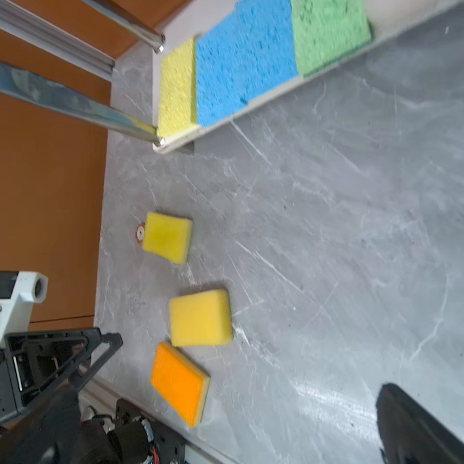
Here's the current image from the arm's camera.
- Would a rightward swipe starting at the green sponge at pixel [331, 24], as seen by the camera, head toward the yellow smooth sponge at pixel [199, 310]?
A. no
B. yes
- A
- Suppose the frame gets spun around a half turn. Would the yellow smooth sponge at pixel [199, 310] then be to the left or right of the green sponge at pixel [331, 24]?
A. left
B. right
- B
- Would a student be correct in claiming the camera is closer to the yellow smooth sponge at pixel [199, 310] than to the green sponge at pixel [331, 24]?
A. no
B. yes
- A
